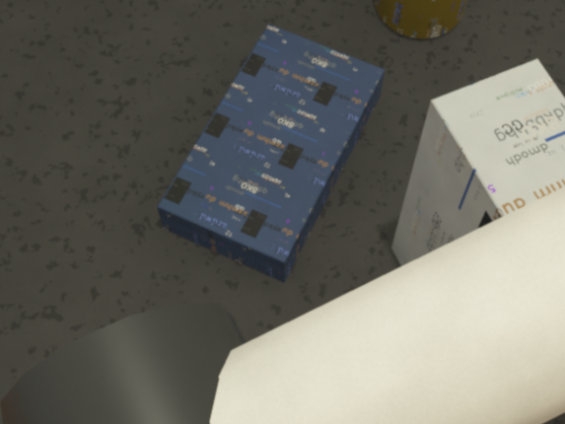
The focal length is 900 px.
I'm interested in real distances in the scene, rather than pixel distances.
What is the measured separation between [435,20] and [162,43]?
0.219 metres

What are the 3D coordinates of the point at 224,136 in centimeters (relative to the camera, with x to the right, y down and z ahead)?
(-4.2, -5.4, 64.9)

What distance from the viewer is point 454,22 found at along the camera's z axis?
724 millimetres

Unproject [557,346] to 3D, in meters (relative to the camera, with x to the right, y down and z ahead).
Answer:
(0.074, 0.036, 0.241)

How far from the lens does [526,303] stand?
24.2cm

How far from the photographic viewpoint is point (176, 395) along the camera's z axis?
249 millimetres

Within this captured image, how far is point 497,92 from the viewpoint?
0.478 m

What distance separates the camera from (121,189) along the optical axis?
67.3 cm

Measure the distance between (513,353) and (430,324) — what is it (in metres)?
0.023

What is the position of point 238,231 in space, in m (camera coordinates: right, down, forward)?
(-0.030, 0.013, 0.617)

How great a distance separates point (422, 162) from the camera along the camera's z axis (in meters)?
0.524

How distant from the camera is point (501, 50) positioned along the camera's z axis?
729 millimetres

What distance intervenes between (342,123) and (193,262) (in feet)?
0.481

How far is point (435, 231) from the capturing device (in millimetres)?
549

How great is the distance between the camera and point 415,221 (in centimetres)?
57.7
